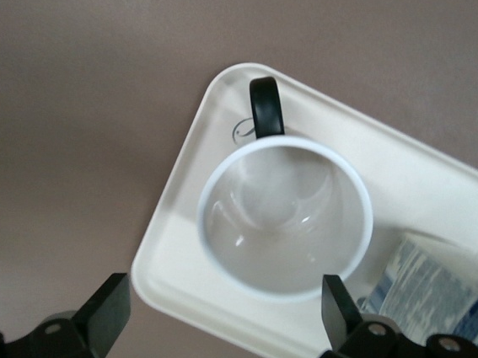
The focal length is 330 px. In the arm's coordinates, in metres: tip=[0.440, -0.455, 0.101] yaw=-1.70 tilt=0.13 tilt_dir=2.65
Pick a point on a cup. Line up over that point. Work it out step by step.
Cup: at (286, 213)
Spot straight below the gripper: (230, 267)
Gap right in the picture ~ 0.038 m
Gap up in the picture ~ 0.004 m
Picture right, in the arm's axes = (cos(yaw), sin(yaw)) = (cos(-1.70), sin(-1.70)) = (-0.129, -0.992)
Picture up, in the arm's axes = (-sin(yaw), cos(yaw)) = (0.992, -0.129)
Move = gap right * picture right + gap up * picture up = 0.038 * (-0.129, -0.992) + 0.004 * (0.992, -0.129) = (-0.001, -0.038) m
New position = tip + move = (0.440, -0.455) + (-0.001, -0.038) = (0.439, -0.493) m
Distance to move = sqrt((-0.001)**2 + (-0.038)**2) = 0.038 m
Already lined up (within 0.02 m)? 0.038 >= 0.02, so no
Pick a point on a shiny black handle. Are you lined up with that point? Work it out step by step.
Shiny black handle: at (263, 88)
Spot straight below the gripper: (230, 267)
Gap right in the picture ~ 0.020 m
Gap up in the picture ~ 0.099 m
Picture right, in the arm's axes = (cos(yaw), sin(yaw)) = (cos(-1.70), sin(-1.70)) = (-0.129, -0.992)
Picture up, in the arm's axes = (-sin(yaw), cos(yaw)) = (0.992, -0.129)
Move = gap right * picture right + gap up * picture up = 0.020 * (-0.129, -0.992) + 0.099 * (0.992, -0.129) = (0.096, -0.033) m
New position = tip + move = (0.440, -0.455) + (0.096, -0.033) = (0.536, -0.488) m
Distance to move = sqrt(0.096**2 + (-0.033)**2) = 0.102 m
Lined up (within 0.02 m)? 0.102 >= 0.02, so no
